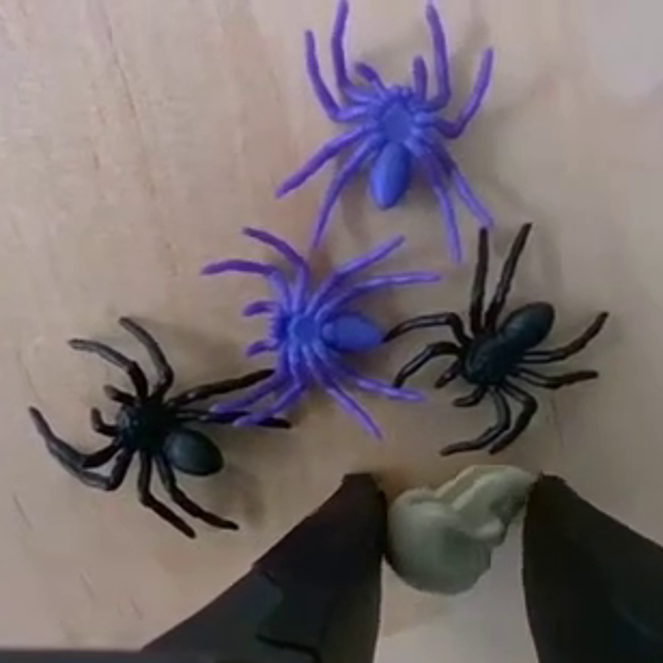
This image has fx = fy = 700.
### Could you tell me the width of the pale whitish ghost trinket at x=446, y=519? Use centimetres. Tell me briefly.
Close to 1.4 centimetres.

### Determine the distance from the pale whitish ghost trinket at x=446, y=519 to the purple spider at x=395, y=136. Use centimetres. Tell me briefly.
They're about 5.2 centimetres apart.

